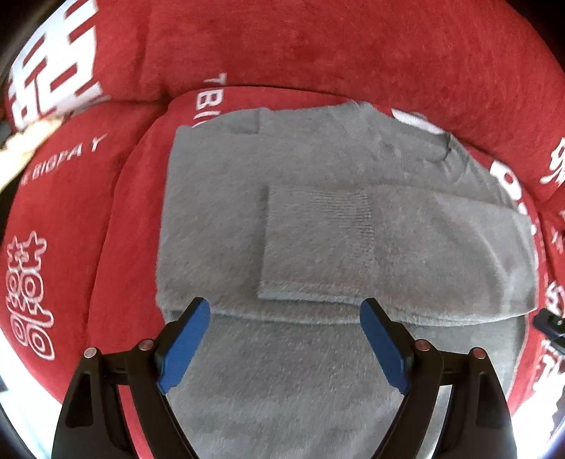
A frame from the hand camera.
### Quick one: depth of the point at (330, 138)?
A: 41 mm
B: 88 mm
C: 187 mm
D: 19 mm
C: 187 mm

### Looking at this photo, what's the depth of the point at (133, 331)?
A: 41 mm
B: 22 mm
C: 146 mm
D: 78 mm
C: 146 mm

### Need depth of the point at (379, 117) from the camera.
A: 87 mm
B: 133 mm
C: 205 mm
C: 205 mm

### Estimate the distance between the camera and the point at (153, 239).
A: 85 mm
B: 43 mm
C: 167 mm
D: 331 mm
C: 167 mm

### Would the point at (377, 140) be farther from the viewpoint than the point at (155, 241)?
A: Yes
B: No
A: Yes

